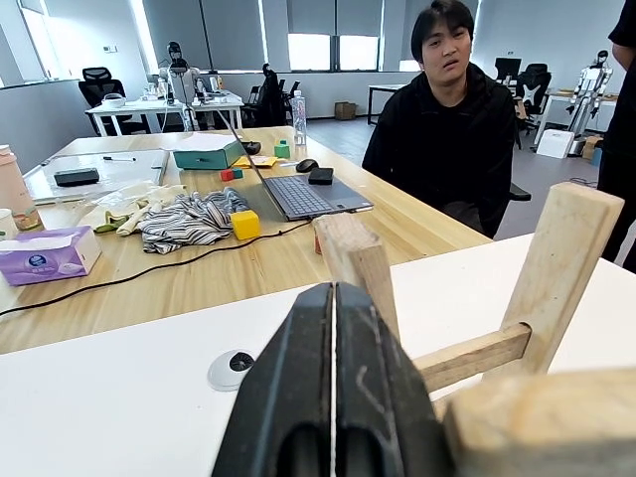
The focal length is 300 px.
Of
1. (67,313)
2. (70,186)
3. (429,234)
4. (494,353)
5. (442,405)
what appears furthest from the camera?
(70,186)

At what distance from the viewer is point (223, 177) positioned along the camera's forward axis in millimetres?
958

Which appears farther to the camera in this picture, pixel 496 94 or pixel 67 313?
pixel 496 94

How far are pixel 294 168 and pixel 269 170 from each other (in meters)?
0.089

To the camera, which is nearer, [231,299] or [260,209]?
[231,299]

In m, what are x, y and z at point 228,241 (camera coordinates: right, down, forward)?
(-0.211, -0.044, 0.634)

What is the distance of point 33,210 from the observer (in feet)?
2.191

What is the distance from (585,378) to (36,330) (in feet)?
1.997

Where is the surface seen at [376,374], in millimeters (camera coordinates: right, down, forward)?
(10, 24, 64)

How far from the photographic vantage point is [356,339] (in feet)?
0.224

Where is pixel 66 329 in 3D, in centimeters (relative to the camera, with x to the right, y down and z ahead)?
(-38.1, 9.7, 43.8)

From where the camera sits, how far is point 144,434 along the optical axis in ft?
0.986

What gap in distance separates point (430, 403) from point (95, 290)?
2.002ft

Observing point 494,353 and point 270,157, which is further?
point 270,157

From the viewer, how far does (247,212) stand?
65.9 centimetres

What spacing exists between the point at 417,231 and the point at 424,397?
65.3 centimetres

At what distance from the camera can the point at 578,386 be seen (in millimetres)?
64

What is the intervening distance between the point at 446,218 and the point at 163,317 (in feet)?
2.094

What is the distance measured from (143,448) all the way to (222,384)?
89 millimetres

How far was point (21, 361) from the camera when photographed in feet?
1.218

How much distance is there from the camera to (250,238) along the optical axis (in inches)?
25.58

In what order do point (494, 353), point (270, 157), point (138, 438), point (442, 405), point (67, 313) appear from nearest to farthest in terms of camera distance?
point (442, 405)
point (494, 353)
point (138, 438)
point (67, 313)
point (270, 157)

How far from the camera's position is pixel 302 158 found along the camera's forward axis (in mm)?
1202
